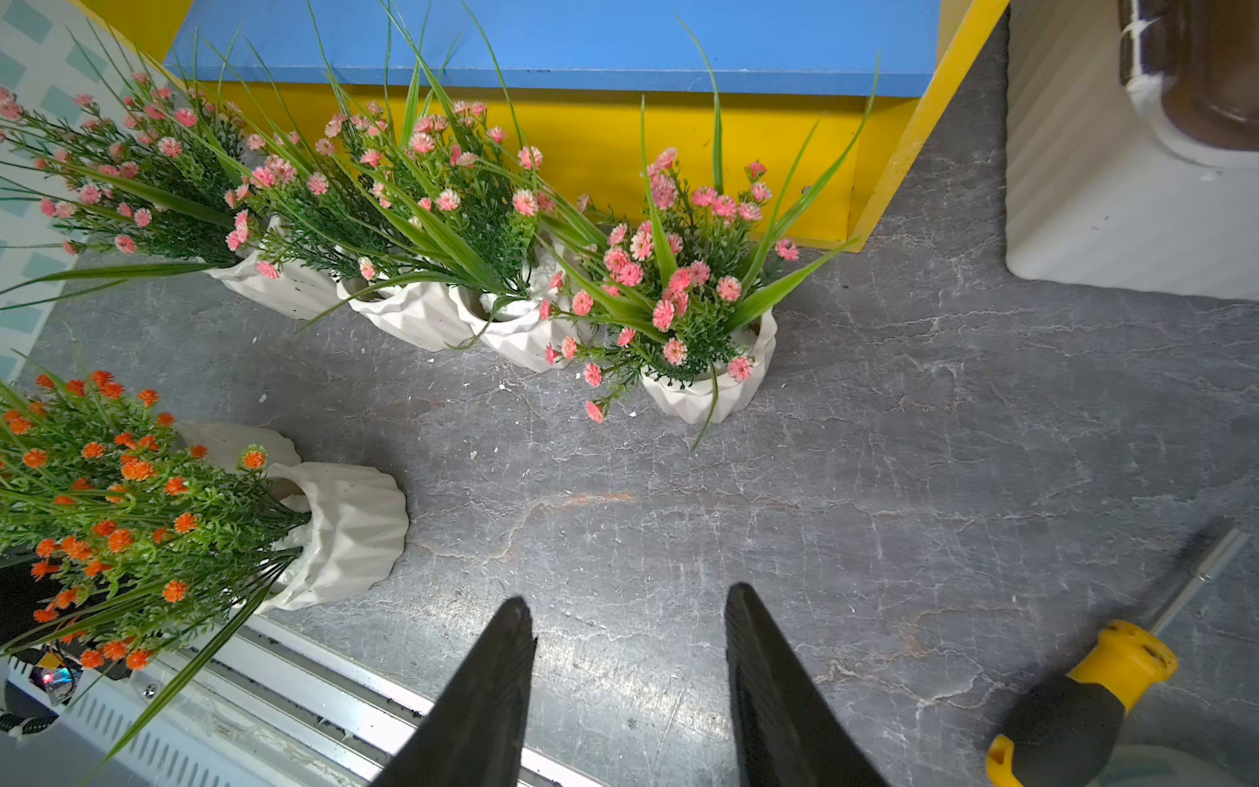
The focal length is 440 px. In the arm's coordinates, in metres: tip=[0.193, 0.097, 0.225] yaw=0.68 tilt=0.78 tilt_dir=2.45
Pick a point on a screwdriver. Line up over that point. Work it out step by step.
Screwdriver: at (1051, 747)
Where the gripper would land: (683, 559)
Offset right in the picture ~ 0.182 m
Offset up in the picture ~ -0.077 m
Picture right, in the arm's axes = (cos(yaw), sin(yaw)) = (cos(0.68), sin(0.68)) = (0.778, 0.629)
Picture up, in the arm's axes = (-sin(yaw), cos(yaw)) = (-0.629, 0.778)
Move = offset right * picture right + offset up * picture up = 0.182 * (0.778, 0.629) + (-0.077) * (-0.629, 0.778) = (0.190, 0.055) m
Goal = tip + move = (0.193, 0.097) + (0.190, 0.055) = (0.383, 0.152) m
Length of the move = sqrt(0.190**2 + 0.055**2) = 0.198 m
Lined up to begin with (within 0.02 m)? 0.198 >= 0.02, so no
